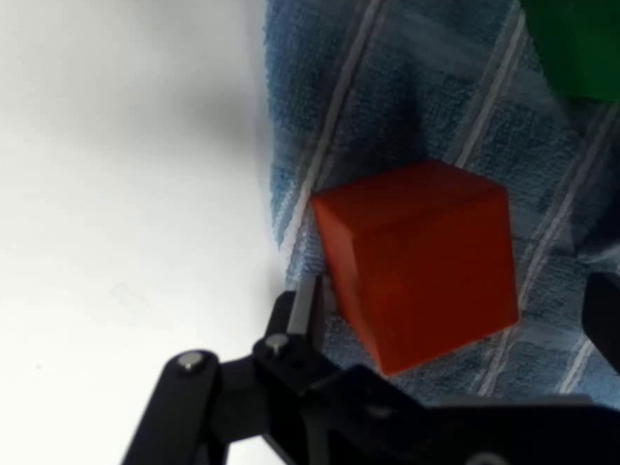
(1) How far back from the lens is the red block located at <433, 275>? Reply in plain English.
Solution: The distance from the camera to the red block located at <433, 275> is 5.4 in.
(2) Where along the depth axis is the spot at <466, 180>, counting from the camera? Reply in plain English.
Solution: Seen from the camera, the spot at <466, 180> lies at a depth of 5.8 in.
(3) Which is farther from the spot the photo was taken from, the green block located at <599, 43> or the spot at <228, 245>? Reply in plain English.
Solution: Of the green block located at <599, 43> and the spot at <228, 245>, the camera is farther from the spot at <228, 245>.
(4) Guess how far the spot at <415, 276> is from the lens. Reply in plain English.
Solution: The range from the camera to the spot at <415, 276> is 5.4 in.
